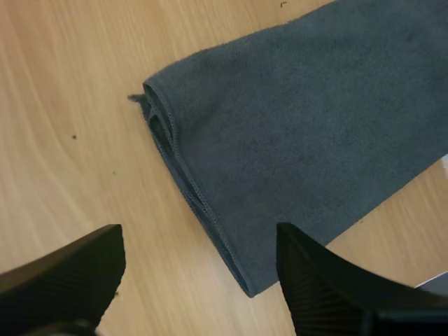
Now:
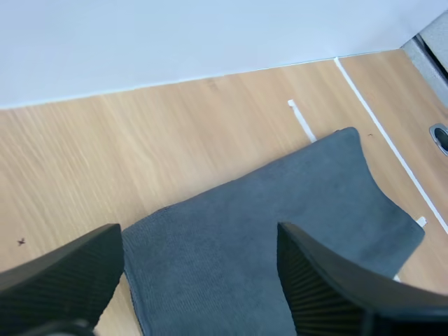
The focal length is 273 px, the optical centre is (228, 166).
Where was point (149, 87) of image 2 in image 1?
out of view
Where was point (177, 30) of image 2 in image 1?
out of view
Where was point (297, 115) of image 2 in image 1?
out of view
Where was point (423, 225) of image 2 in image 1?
out of view
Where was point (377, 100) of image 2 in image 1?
out of view
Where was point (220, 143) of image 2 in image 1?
out of view
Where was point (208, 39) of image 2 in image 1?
out of view
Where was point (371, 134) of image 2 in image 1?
out of view
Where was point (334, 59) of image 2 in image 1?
out of view
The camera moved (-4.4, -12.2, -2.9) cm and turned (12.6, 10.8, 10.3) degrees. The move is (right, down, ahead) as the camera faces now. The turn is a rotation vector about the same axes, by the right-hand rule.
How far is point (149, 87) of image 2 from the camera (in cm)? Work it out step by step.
In image 1: out of view, so can't triangulate
Depth by eye ~ 32.5 cm
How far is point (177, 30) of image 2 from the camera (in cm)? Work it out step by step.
In image 1: out of view, so can't triangulate
Depth by eye ~ 25.7 cm
